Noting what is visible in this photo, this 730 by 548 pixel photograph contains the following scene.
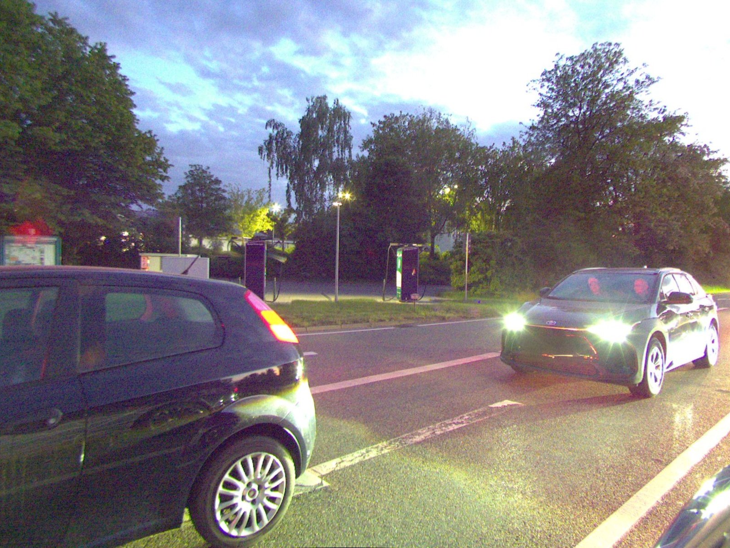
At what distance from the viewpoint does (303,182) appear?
34455mm

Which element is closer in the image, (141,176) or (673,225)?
(141,176)

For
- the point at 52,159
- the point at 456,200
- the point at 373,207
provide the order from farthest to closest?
the point at 456,200 → the point at 373,207 → the point at 52,159

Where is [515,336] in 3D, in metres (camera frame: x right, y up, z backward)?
(2.09, -0.83, -6.40)

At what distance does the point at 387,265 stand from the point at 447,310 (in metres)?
21.2

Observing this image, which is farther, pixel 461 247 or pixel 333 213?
pixel 333 213

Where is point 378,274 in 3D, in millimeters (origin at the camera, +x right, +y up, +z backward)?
(1065, 0, -36741)

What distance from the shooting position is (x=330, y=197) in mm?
35292

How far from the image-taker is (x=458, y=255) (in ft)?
78.8

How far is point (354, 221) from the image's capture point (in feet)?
120

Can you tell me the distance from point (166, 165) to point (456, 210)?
27.5 m

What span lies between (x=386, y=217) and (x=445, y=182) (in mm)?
8561

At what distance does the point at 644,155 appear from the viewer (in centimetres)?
3494

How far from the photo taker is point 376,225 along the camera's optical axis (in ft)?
123

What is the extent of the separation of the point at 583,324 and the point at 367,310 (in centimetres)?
990

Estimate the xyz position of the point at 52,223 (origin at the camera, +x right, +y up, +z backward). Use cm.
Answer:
(-1409, 217, -1982)

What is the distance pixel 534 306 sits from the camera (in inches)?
260

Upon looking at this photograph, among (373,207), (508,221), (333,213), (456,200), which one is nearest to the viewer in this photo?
(333,213)

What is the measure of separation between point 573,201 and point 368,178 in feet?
50.8

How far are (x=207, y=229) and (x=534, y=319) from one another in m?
43.0

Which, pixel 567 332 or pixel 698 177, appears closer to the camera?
pixel 567 332

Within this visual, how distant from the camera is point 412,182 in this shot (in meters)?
36.2

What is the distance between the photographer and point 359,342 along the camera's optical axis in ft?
30.7
